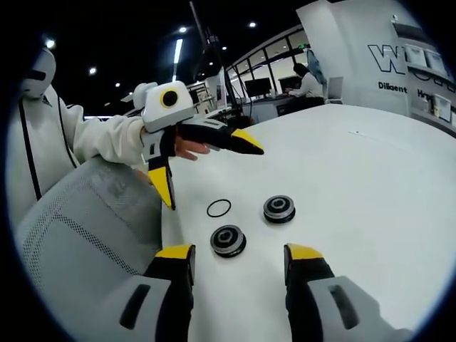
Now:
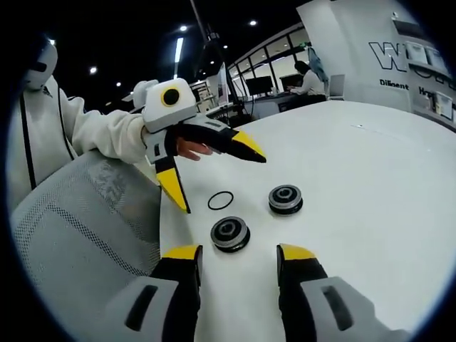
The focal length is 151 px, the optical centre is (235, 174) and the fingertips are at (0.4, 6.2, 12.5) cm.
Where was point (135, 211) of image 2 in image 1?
[136, 216]
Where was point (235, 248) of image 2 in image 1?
[232, 253]
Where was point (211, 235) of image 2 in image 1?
[211, 242]
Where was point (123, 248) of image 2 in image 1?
[125, 251]
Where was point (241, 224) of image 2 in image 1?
[238, 232]
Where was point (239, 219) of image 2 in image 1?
[236, 227]
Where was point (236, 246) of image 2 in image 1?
[234, 252]
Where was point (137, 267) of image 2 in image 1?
[138, 269]
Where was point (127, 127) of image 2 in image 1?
[126, 130]
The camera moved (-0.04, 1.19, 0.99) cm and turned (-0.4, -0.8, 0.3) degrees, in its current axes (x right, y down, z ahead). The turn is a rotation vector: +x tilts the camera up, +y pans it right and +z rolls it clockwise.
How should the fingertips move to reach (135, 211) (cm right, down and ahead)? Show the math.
Match in image 1: (136, 216)
Lens distortion: too large to triangulate
Depth by eye ≈ 21.7 cm
Right of the camera ≈ -17.8 cm
Down from the camera ≈ 6.5 cm
Offset = (right, down, depth) - fingertips = (-17.8, 6.5, 21.7) - (0.4, 6.2, 12.5) = (-18.2, 0.3, 9.2) cm
Would the fingertips close on that exact spot? no
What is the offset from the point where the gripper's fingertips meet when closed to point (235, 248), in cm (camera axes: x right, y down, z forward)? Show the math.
Match in image 1: (232, 253)
Lens distortion: small
Without the rotation = (232, 253) rotated by (0.4, 0.8, -0.3) degrees = (235, 252)
Shift in y = 252 - 248 = 4 px, too small to triangulate
Depth by eye ≈ 14.2 cm
Right of the camera ≈ -0.1 cm
Down from the camera ≈ 7.5 cm
Offset = (right, down, depth) - fingertips = (-0.1, 7.5, 14.2) - (0.4, 6.2, 12.5) = (-0.5, 1.3, 1.7) cm
Would the fingertips close on that exact spot? no
